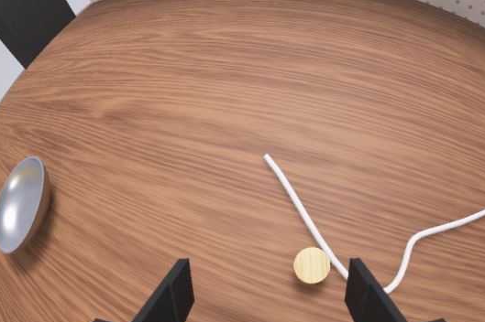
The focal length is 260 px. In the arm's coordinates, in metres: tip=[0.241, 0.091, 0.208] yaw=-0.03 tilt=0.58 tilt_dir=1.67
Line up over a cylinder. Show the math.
Cylinder: pixel (312, 265)
Spot straight below the gripper: (280, 288)
Offset right in the picture ≈ 0.027 m
Offset up in the picture ≈ 0.017 m
Picture right, in the arm's axes = (cos(yaw), sin(yaw)) = (cos(-0.03), sin(-0.03)) = (1.000, -0.030)
Picture up, in the arm's axes = (-sin(yaw), cos(yaw)) = (0.030, 1.000)
Move = offset right × picture right + offset up × picture up = 0.027 × (1.000, -0.030) + 0.017 × (0.030, 1.000) = (0.028, 0.016) m
Target = tip + move = (0.241, 0.091) + (0.028, 0.016) = (0.269, 0.107) m
Distance to move = √(0.028² + 0.016²) = 0.032 m
Lined up to begin with (within 0.02 m)? 0.032 ≥ 0.02, so no
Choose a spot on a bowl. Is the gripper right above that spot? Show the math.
Bowl: pixel (22, 206)
Spot straight below the gripper: (280, 288)
Offset right in the picture ≈ -0.413 m
Offset up in the picture ≈ 0.081 m
Picture right, in the arm's axes = (cos(yaw), sin(yaw)) = (cos(-0.03), sin(-0.03)) = (1.000, -0.030)
Picture up, in the arm's axes = (-sin(yaw), cos(yaw)) = (0.030, 1.000)
Move = offset right × picture right + offset up × picture up = -0.413 × (1.000, -0.030) + 0.081 × (0.030, 1.000) = (-0.411, 0.093) m
Target = tip + move = (0.241, 0.091) + (-0.411, 0.093) = (-0.170, 0.184) m
Distance to move = √((-0.411)² + 0.093²) = 0.421 m
Lined up (within 0.02 m)? 0.421 ≥ 0.02, so no
